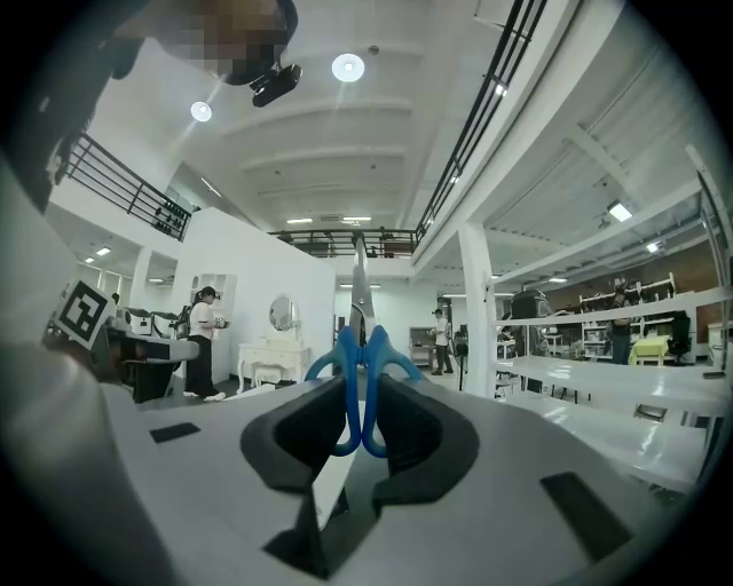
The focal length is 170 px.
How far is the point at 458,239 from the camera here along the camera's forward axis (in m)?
2.427

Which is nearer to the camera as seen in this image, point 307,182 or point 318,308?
point 318,308

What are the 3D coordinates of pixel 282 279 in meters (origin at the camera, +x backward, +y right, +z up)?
(-2.804, -1.395, 0.159)

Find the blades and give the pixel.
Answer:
(357, 276)

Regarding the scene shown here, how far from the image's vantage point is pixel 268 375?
2.239 m

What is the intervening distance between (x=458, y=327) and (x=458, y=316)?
1.554 ft

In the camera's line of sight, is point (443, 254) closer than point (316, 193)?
Yes

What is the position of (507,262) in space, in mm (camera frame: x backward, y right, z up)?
(-3414, 3446, 633)

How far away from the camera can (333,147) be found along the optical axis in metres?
4.386

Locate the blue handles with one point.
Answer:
(361, 383)

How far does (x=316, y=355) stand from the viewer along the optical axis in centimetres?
257.0

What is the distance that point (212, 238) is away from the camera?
2961 millimetres

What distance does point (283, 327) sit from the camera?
2.602 m

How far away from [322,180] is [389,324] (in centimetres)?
554.3

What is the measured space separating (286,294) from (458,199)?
9.448ft

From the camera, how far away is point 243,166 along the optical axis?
4570 millimetres

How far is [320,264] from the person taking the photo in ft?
9.408

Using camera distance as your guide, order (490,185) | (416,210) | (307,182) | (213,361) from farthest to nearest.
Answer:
(416,210), (307,182), (213,361), (490,185)

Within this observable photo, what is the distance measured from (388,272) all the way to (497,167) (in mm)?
3325
